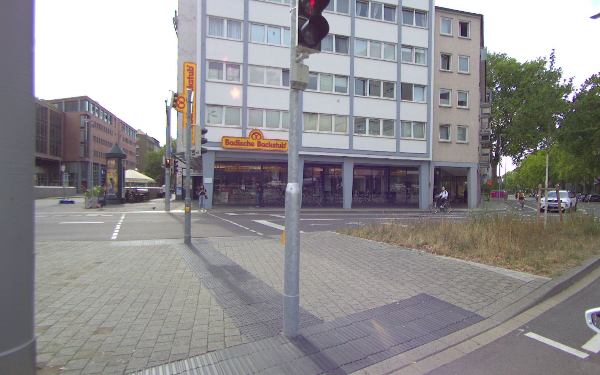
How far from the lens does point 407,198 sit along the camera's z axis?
91.3 ft

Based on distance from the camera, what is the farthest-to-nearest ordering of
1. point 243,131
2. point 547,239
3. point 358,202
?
point 358,202 → point 243,131 → point 547,239

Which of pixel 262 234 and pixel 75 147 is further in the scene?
pixel 75 147

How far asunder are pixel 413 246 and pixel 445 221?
93.9 inches

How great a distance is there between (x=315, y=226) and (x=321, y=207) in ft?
31.6

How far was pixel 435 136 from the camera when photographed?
24971 millimetres

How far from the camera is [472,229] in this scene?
23.1ft

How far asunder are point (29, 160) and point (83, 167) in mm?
79909

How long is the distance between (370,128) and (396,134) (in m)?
2.09

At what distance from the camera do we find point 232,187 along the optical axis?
94.4 feet

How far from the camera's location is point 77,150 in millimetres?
66372

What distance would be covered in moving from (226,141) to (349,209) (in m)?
9.01

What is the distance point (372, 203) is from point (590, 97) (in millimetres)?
14471

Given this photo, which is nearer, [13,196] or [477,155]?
[13,196]

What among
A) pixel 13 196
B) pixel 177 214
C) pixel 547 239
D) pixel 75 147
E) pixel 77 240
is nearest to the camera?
pixel 13 196

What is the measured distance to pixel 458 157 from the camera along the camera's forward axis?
25668mm

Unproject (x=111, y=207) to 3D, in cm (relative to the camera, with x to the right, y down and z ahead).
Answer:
(-1067, 95, 1716)

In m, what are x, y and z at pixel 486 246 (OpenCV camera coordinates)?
(3.81, 1.13, 6.38)

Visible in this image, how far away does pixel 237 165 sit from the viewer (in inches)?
960

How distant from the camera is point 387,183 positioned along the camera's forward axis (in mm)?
27110

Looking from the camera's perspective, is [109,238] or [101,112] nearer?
[109,238]

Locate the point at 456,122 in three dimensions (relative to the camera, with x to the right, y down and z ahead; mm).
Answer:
(13088, -5456, 26057)

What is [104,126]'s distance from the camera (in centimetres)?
7660
